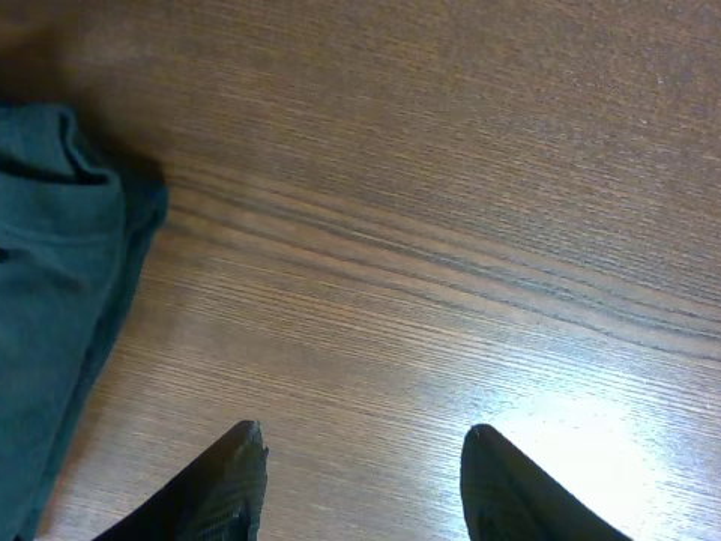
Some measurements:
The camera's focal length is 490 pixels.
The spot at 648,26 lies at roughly 21 centimeters from the camera.
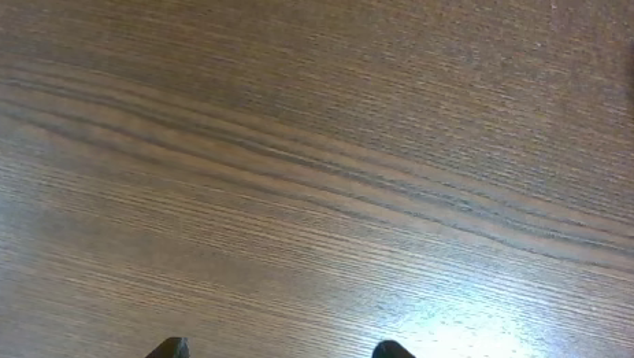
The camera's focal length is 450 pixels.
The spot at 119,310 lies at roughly 25 centimeters from the camera.
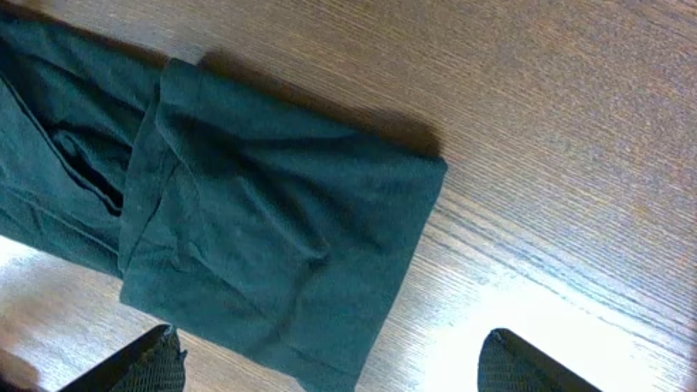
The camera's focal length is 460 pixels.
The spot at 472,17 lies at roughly 28 centimeters from the camera.
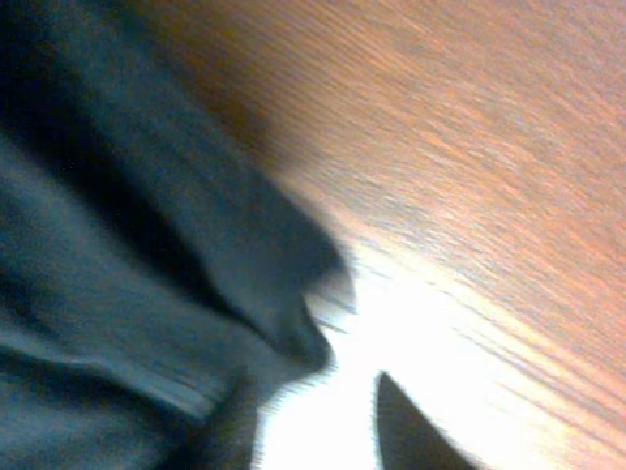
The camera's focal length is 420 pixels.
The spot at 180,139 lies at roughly 12 centimeters from the camera.
